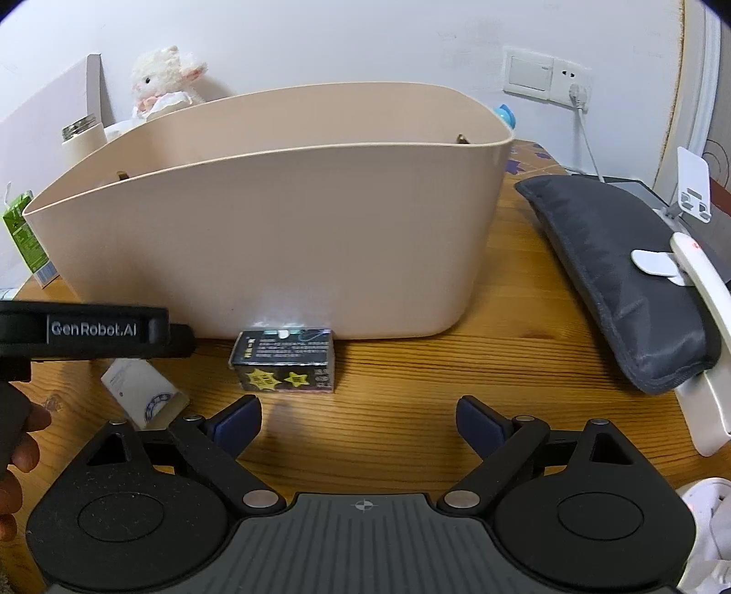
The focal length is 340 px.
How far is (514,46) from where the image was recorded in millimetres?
384

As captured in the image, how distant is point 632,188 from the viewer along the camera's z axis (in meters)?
0.453

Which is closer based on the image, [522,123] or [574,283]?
[574,283]

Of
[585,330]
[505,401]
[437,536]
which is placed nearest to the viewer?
[437,536]

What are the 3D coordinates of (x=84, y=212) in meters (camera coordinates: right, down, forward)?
(-0.132, -0.052, 0.116)

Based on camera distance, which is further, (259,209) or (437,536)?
(259,209)

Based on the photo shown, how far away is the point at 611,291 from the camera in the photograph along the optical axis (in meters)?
0.172

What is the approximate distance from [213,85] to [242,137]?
0.363 m

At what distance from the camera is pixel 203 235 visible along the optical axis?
12.9 cm

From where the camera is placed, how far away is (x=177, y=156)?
11.01 inches

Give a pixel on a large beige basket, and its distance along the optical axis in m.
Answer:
(283, 238), 0.132 m

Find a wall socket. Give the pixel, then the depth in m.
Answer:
[548, 76], 0.405 m

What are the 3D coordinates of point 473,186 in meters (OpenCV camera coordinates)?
(0.042, -0.051, 0.118)

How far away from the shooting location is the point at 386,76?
1.510 feet

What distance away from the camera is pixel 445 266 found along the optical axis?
0.485 feet

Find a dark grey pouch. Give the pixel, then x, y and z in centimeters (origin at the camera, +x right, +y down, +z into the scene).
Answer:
(626, 270), at (16.9, -3.3, 16.9)

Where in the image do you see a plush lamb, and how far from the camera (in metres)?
[160, 80], 0.371 metres

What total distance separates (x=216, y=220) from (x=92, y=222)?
7.2 cm

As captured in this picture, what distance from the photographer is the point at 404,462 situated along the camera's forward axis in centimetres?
14.9

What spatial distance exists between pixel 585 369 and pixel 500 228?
157 mm

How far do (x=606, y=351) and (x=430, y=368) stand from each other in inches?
4.95
